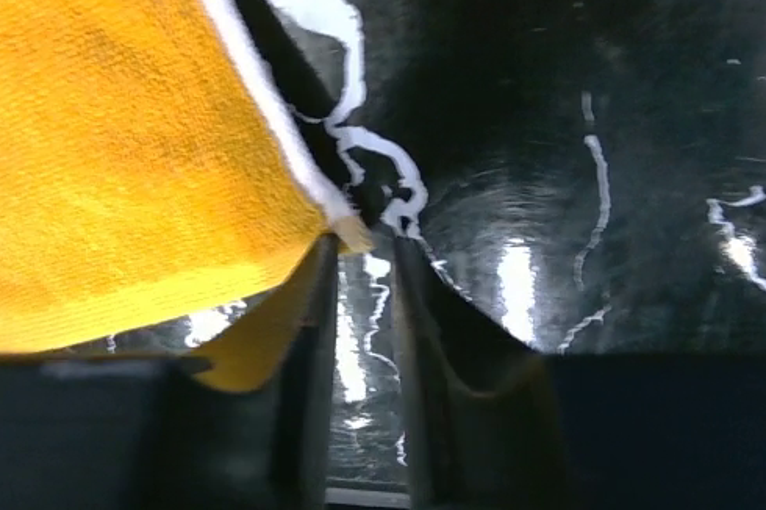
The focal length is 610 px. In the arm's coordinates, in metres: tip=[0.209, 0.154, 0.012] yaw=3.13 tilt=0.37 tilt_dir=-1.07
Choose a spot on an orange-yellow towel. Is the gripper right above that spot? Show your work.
Orange-yellow towel: at (89, 166)
Where the gripper would land: (367, 243)
Gap right in the picture ≈ -0.072 m
Gap up in the picture ≈ 0.014 m
Picture right, in the arm's axes = (cos(yaw), sin(yaw)) = (cos(3.13), sin(3.13)) = (-1.000, 0.012)
Picture up, in the arm's axes = (-sin(yaw), cos(yaw)) = (-0.012, -1.000)
Move = gap right × picture right + gap up × picture up = -0.072 × (-1.000, 0.012) + 0.014 × (-0.012, -1.000) = (0.072, -0.015) m
New position = tip + move = (0.209, 0.154) + (0.072, -0.015) = (0.281, 0.139) m
Length of the move = √(0.072² + (-0.015)²) = 0.074 m
Lined up (within 0.02 m)? 0.074 ≥ 0.02, so no
